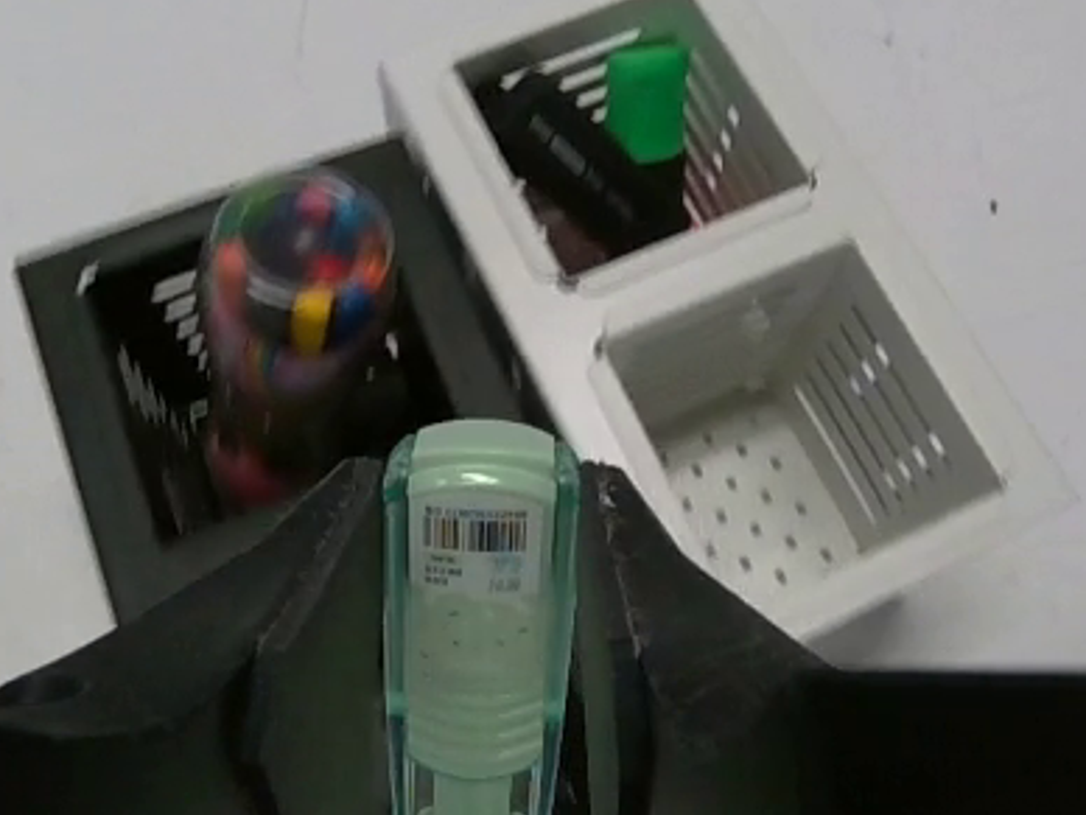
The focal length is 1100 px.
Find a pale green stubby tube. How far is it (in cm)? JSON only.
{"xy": [482, 494], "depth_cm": 13.9}
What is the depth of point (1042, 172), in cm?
44.9
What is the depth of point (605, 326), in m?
0.28
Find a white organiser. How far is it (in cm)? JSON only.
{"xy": [776, 368], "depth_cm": 37.0}
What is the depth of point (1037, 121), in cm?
45.7
